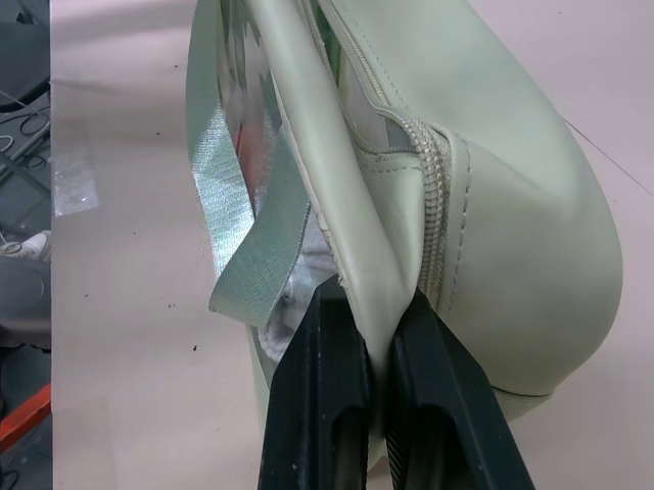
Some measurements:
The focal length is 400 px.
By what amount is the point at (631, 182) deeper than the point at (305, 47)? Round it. by 19 centimeters
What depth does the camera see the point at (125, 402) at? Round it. Looks like 20 centimeters.
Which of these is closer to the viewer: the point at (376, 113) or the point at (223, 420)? The point at (376, 113) is closest.
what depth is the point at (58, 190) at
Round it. Looks like 28 centimeters.
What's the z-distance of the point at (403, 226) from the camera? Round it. Depth: 8 centimeters.
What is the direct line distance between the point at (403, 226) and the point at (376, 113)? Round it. Estimated: 3 centimeters.
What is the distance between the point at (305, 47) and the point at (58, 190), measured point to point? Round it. They're about 27 centimeters apart.
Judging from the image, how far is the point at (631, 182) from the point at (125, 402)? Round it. Roughly 34 centimeters in a straight line.
